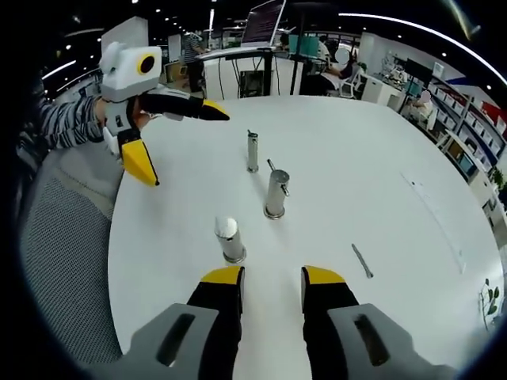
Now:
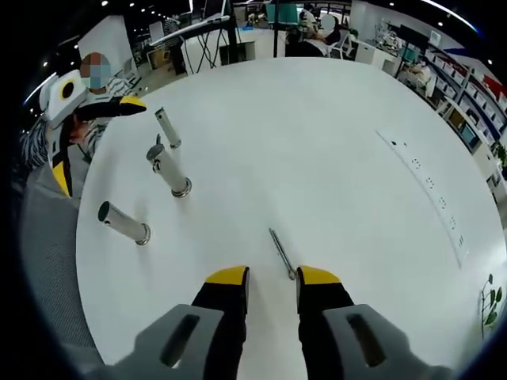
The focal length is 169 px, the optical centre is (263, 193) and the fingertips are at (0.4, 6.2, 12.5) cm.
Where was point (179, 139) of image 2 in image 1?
[257, 164]
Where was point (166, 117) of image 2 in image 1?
[256, 142]
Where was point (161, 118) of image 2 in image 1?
[253, 141]
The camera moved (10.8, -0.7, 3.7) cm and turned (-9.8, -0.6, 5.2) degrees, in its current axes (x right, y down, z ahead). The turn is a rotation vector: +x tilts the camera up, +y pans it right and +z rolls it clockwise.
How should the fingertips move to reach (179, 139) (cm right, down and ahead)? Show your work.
Same point in image 1: (257, 164)
Lens distortion: too large to triangulate
Depth by eye ≈ 21.2 cm
Right of the camera ≈ -12.1 cm
Down from the camera ≈ -7.8 cm
Offset = (right, down, depth) - fingertips = (-12.1, -7.8, 21.2) - (0.4, 6.2, 12.5) = (-12.5, -14.0, 8.7) cm
Between the fingers? no
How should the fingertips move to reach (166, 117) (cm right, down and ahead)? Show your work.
Same point in image 1: (256, 142)
Lens distortion: too large to triangulate
Depth by eye ≈ 17.2 cm
Right of the camera ≈ -12.3 cm
Down from the camera ≈ -9.7 cm
Offset = (right, down, depth) - fingertips = (-12.3, -9.7, 17.2) - (0.4, 6.2, 12.5) = (-12.7, -15.9, 4.7) cm
Between the fingers? no
